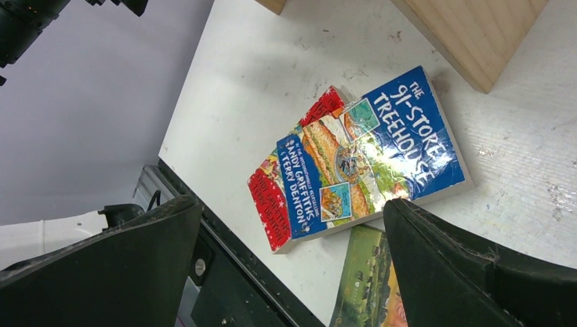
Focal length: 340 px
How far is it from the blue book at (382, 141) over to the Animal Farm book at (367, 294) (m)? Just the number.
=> 0.164
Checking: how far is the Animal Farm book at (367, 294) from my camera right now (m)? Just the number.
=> 0.363
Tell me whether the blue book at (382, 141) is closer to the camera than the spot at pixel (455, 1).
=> No.
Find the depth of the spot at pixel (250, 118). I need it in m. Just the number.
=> 0.589
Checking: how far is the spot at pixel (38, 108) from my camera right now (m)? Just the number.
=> 0.679
